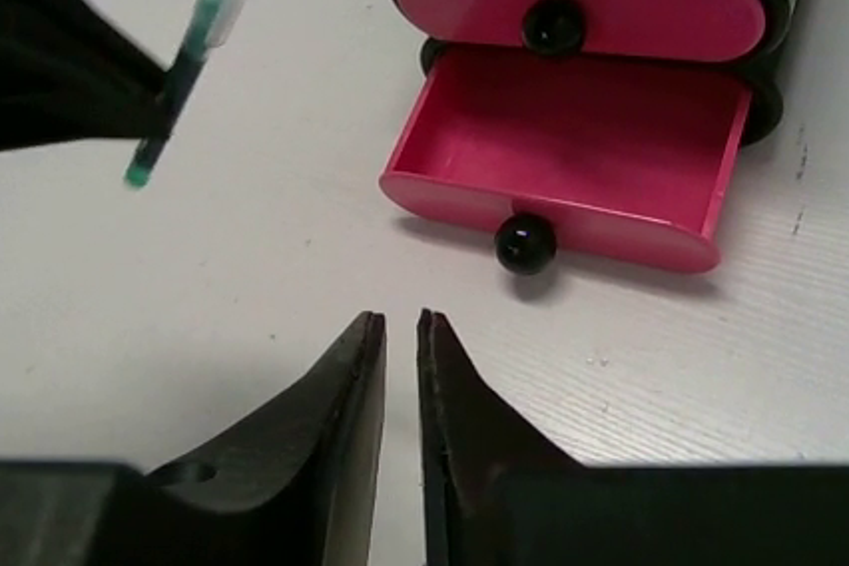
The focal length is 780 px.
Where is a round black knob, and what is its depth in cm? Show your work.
Pixel: (525, 240)
Opposite edges: (496, 252), (554, 237)
Size in pixels = √((554 - 496)² + (252 - 237)²) = 60 px
Physical size ≈ 2.9 cm
Depth = focal length · physical size / size in pixels = 780 · 2.9 / 60 = 37.7 cm
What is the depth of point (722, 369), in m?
0.344
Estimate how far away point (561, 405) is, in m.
0.358
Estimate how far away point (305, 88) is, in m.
0.538
